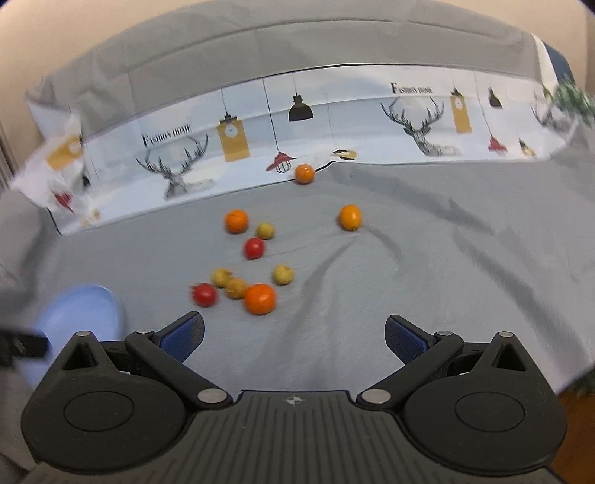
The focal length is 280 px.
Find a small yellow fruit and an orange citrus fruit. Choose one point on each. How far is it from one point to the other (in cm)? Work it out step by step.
Small yellow fruit: pixel (283, 274), depth ≈ 35.2 cm
Orange citrus fruit: pixel (259, 299), depth ≈ 31.8 cm
Difference across the image ≈ 3.8 cm
Depth difference = 35.2 - 31.8 = 3.4 cm
Straight-line distance = √(difference across the image² + depth difference²) = √(3.8² + 3.4²) = 5.1 cm
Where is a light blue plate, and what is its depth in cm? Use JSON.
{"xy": [89, 306], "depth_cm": 33.8}
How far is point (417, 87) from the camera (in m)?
0.575
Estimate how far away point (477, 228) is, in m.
0.379
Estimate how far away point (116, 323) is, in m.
0.307
